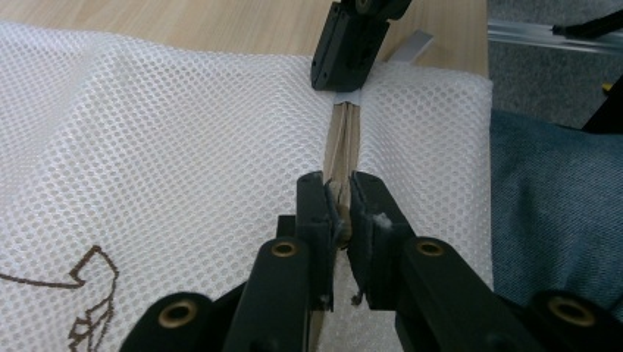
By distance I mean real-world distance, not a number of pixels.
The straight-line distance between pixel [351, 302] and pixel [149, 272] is 8.6 centimeters.
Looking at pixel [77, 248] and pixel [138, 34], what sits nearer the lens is pixel [77, 248].
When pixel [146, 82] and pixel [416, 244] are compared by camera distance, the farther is pixel [146, 82].
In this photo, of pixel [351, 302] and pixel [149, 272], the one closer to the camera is pixel [351, 302].
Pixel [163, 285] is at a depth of 12.9 centimeters.
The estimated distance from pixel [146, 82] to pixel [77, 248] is 9.2 centimeters.
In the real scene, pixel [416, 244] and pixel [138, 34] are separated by 21.4 centimeters, point to point.
